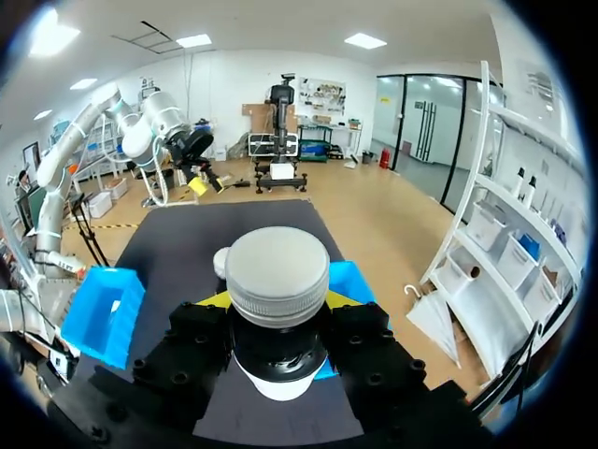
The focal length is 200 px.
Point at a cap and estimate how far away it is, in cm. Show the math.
Pixel: (287, 264)
Edge pixels: (226, 277), (328, 277)
Size in the image = 328 - 226 = 102 px
True size ~ 4.2 cm
Depth = focal length * true size / size in the image = 200 * 4.2 / 102 = 8.2 cm
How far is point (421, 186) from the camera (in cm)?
322.2
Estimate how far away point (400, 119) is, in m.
3.400
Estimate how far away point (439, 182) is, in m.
2.754
